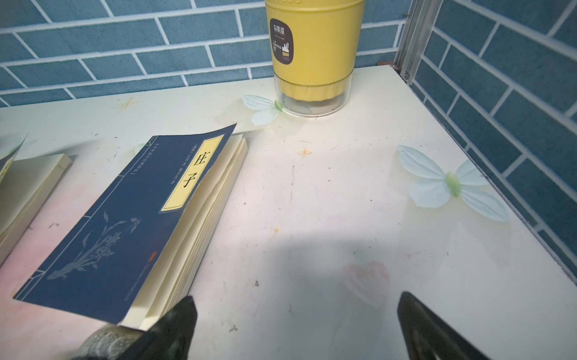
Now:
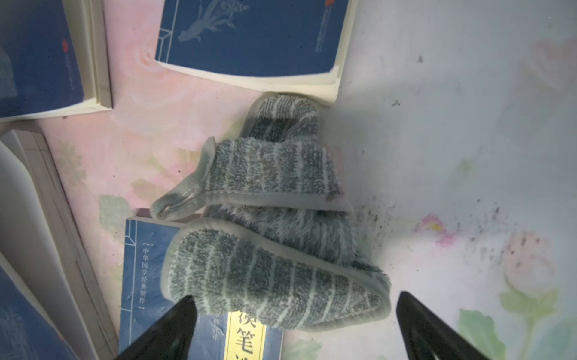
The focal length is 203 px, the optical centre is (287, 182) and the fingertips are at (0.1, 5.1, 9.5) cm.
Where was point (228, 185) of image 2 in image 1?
out of view
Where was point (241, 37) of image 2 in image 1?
[97, 276]
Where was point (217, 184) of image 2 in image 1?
out of view
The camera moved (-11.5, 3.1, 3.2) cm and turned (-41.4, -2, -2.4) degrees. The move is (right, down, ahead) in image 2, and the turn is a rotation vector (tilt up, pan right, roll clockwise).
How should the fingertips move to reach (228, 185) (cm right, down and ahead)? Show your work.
Match in image 1: out of view, so can't triangulate
Depth by eye ≈ 11.2 cm
Right of the camera = (x - centre x) * depth / focal length = (228 - 287) * 11.2 / 203 = -3.3 cm
Down from the camera = (y - centre y) * depth / focal length = (185 - 182) * 11.2 / 203 = 0.2 cm
From the fingertips = (right, down, depth) - fingertips = (-3.3, 0.2, 11.2) - (0.1, 5.1, 9.5) = (-3.4, -4.9, 1.7) cm
Between the fingers? no
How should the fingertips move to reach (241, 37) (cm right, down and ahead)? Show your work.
Match in image 1: (97, 276)
Lens distortion: small
Corrected for the turn = (97, 276) rotated by (41.4, 2, 2.4) degrees = (117, 114)
Disparity in x = 117 - 241 = -124 px
Pixels from centre = 117 - 287 = -170 px
Depth = (focal length * move right - pixels from centre * move ahead) / disparity = (203 * (-11.5) - (-170) * 3.2) / (-124) = (-2334.5 - (-544)) / (-124) = -1790.5 / (-124) = 14.4 cm
Right of the camera ≈ -3.3 cm
Down from the camera ≈ -9.7 cm
From the fingertips = (right, down, depth) - fingertips = (-3.3, -9.7, 14.4) - (0.1, 5.1, 9.5) = (-3.4, -14.8, 4.9) cm
Between the fingers? no
